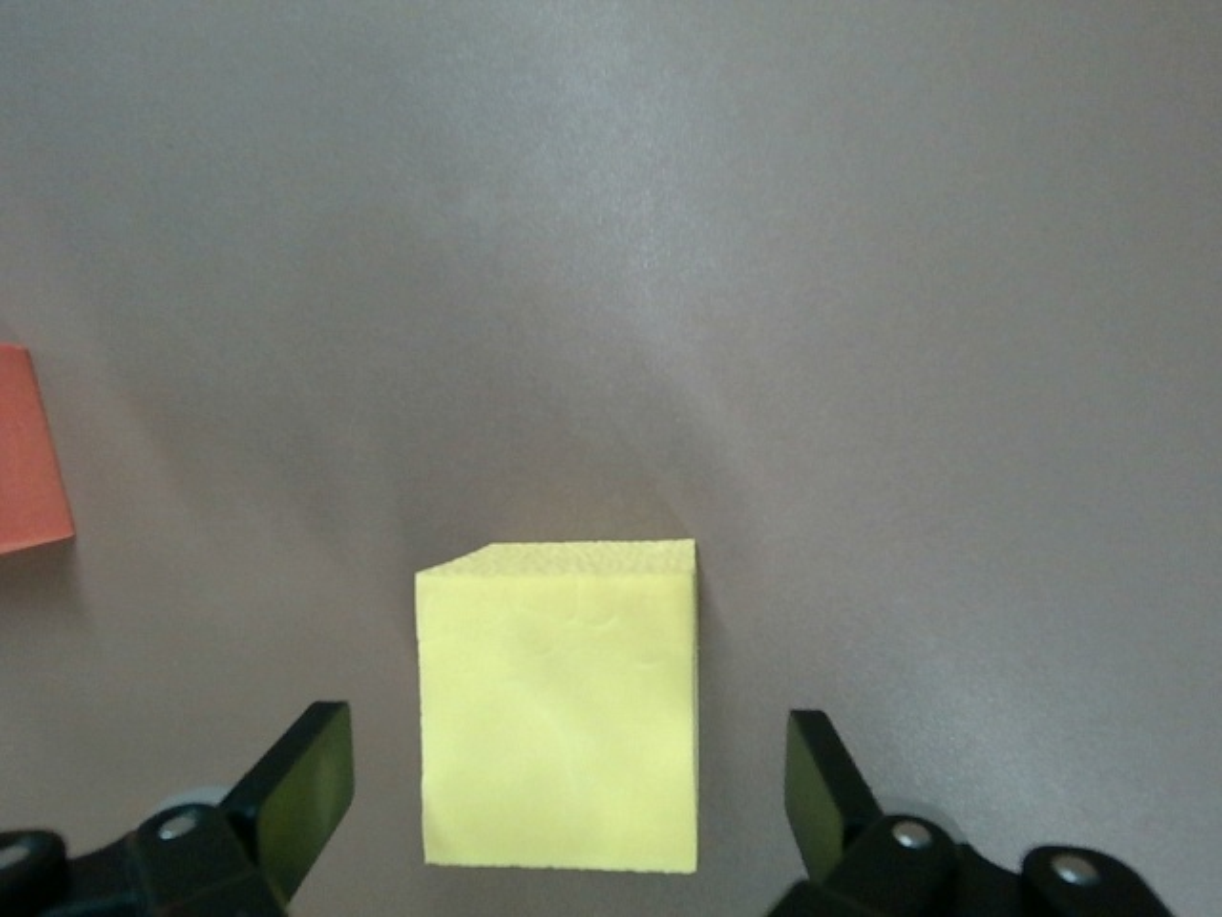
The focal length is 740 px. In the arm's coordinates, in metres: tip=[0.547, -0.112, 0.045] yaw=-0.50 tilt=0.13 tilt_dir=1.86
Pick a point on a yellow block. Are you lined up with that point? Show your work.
Yellow block: pixel (558, 648)
Spot straight below the gripper: (570, 746)
Gap right in the image ≈ 0.000 m
Gap up in the image ≈ 0.024 m
Image right, in the arm's axes = (cos(yaw), sin(yaw)) = (cos(-0.50), sin(-0.50)) = (0.878, -0.479)
Image up, in the arm's axes = (-sin(yaw), cos(yaw)) = (0.479, 0.878)
Move = gap right * image right + gap up * image up = 0.000 * (0.878, -0.479) + 0.024 * (0.479, 0.878) = (0.011, 0.021) m
Target = tip + move = (0.547, -0.112) + (0.011, 0.021) = (0.558, -0.091) m
Distance to move = sqrt(0.011^2 + 0.021^2) = 0.024 m
Lined up (within 0.02 m)? 0.024 >= 0.02, so no
